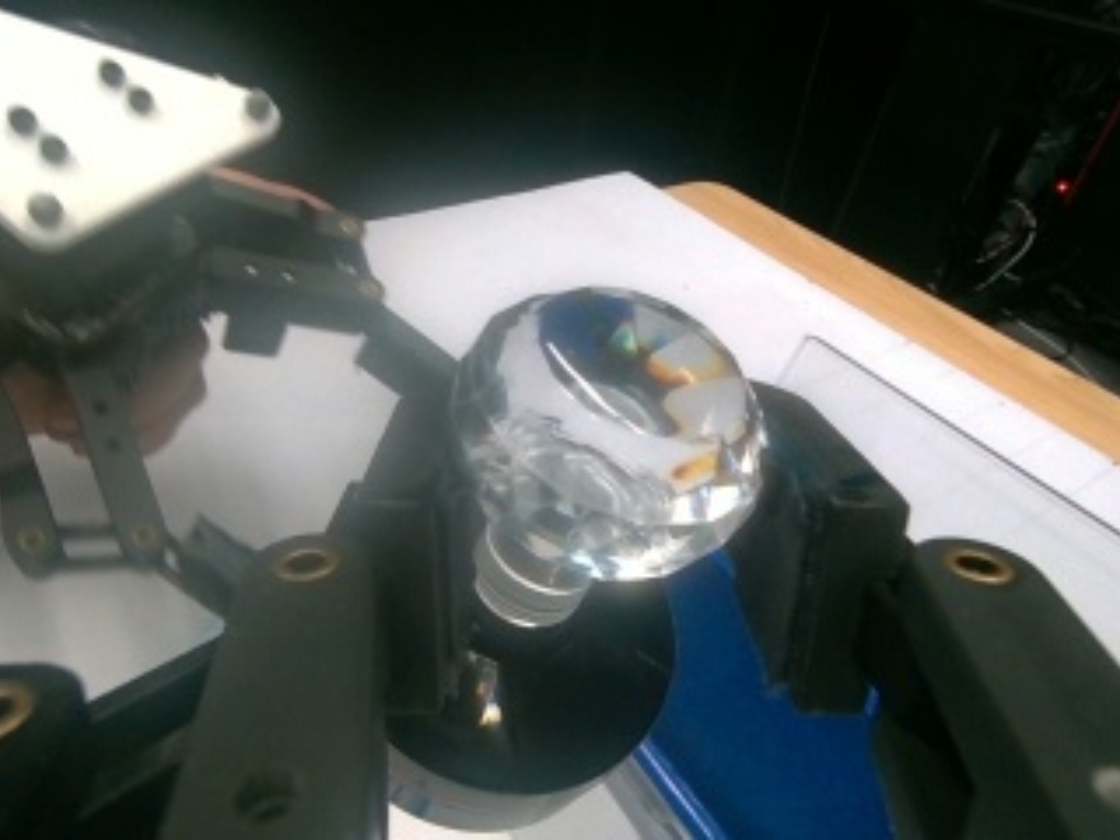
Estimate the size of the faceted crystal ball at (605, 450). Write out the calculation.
Physical span ~ 3.3 cm
Edge pixels: (475, 469), (762, 428)
Span in pixels = sqrt((762 - 475)**2 + (469 - 428)**2) = 290 px
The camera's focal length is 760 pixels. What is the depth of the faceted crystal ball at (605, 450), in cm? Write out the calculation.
Depth = focal length * physical span / span in pixels = 760 * 3.3 / 290 = 8.6 cm
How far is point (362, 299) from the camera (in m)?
0.229
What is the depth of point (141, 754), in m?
0.063
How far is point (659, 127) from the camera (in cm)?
151.7
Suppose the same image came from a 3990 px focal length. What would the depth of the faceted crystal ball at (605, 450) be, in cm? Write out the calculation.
Depth = focal length * physical span / span in pixels = 3990 * 3.3 / 290 = 45.4 cm
